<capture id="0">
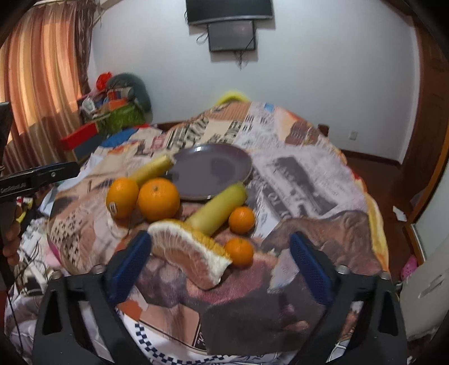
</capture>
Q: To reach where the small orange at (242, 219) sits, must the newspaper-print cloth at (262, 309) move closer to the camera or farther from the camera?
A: farther
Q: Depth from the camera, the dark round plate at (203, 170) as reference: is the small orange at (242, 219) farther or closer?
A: closer
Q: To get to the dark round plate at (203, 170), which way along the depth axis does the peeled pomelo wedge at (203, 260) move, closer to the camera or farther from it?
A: farther
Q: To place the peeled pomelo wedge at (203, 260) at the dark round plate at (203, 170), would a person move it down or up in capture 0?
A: up
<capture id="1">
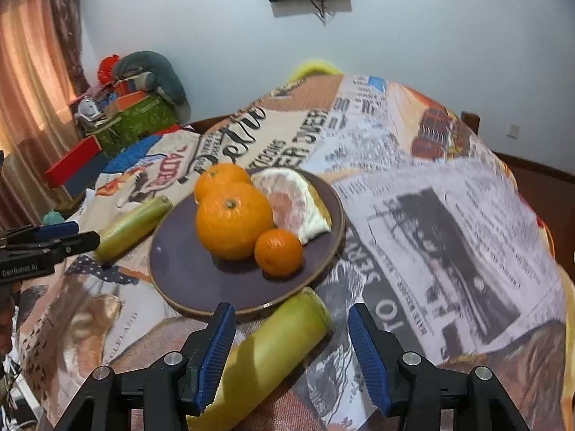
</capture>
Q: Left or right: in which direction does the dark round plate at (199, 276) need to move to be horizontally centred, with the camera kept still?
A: right
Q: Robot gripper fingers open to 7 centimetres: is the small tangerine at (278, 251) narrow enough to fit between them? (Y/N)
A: Y
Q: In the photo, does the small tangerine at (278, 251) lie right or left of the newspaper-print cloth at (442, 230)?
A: left
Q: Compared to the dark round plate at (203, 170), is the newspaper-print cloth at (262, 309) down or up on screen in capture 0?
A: down
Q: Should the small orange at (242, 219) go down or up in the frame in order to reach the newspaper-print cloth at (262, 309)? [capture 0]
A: down
